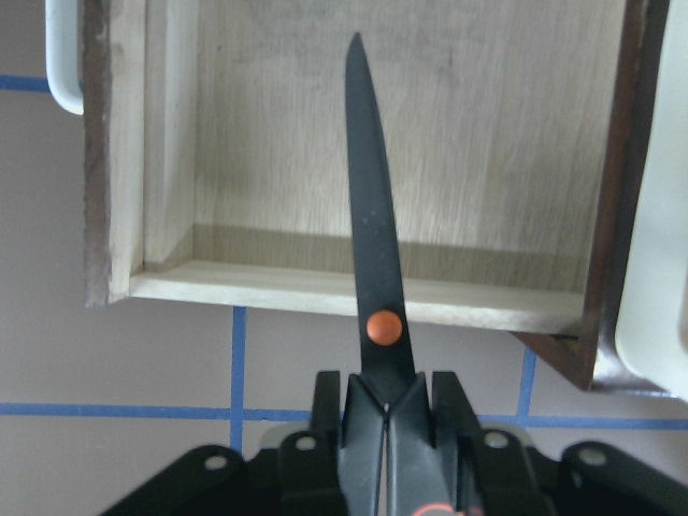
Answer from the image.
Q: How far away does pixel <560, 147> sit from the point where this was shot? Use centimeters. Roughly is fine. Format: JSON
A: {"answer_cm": 25}
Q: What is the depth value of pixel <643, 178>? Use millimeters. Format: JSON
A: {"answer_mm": 176}
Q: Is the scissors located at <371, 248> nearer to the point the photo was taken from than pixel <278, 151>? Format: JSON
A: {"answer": true}
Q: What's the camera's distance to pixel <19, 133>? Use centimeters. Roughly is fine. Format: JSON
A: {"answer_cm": 35}
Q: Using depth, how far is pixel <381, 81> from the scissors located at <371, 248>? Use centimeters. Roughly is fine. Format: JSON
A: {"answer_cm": 13}
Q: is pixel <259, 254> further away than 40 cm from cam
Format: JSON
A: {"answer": false}
